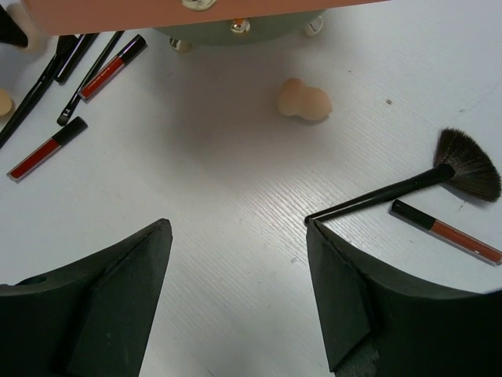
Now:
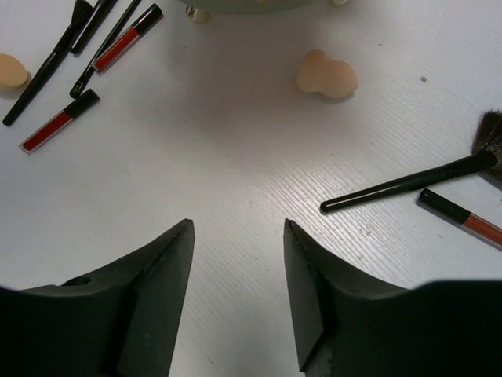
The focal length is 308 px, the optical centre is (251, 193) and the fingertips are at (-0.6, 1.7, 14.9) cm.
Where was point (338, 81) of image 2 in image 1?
[314, 105]
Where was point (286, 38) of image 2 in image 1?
[265, 67]
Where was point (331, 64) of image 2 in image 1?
[308, 91]
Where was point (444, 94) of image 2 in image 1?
[407, 115]
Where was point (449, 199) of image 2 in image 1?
[417, 207]
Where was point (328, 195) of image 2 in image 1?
[311, 209]
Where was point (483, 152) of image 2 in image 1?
[443, 165]
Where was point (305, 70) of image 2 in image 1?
[284, 96]
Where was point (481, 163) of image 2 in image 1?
[442, 175]
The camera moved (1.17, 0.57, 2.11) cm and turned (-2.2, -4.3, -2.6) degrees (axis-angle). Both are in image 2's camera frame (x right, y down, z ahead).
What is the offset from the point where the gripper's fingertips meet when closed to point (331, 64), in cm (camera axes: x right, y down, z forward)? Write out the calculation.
Same point in image 1: (308, 91)
Lens distortion: small
With the camera's turn undone = (308, 91) rotated by (2.2, 4.3, 2.6) degrees = (338, 79)
Parallax in y = 79 - 64 = 15 px
Pixels from centre = 79 - 193 = -114 px
Depth = (focal length × move down - pixels from centre × move ahead) / parallax = (308 × 0.57 - (-114) × 2.11) / 15 = (175.56 - (-240.54)) / 15 = 416.1 / 15 = 27.7 cm
Right of the camera = (x - centre x) × depth / focal length = (331 - 251) × 27.7 / 308 = 7.2 cm
Down from the camera = (y - centre y) × depth / focal length = (64 - 193) × 27.7 / 308 = -11.6 cm
Offset = (right, down, depth) - fingertips = (7.2, -11.6, 27.7) - (-0.6, 1.7, 14.9) = (7.8, -13.3, 12.8) cm
Between the fingers? no
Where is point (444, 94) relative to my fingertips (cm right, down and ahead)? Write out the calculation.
Same point in image 1: (407, 115)
Lens distortion: small
With the camera's turn undone = (407, 115) rotated by (2.2, 4.3, 2.6) degrees = (443, 107)
Parallax in y = 107 - 94 = 13 px
Pixels from centre = 107 - 193 = -86 px
Depth = (focal length × move down - pixels from centre × move ahead) / parallax = (308 × 0.57 - (-86) × 2.11) / 13 = (175.56 - (-181.46)) / 13 = 357.02 / 13 = 27.5 cm
Right of the camera ≈ 17.5 cm
Down from the camera ≈ -8.9 cm
Offset = (right, down, depth) - fingertips = (17.5, -8.9, 27.5) - (-0.6, 1.7, 14.9) = (18.1, -10.6, 12.6) cm
Between the fingers? no
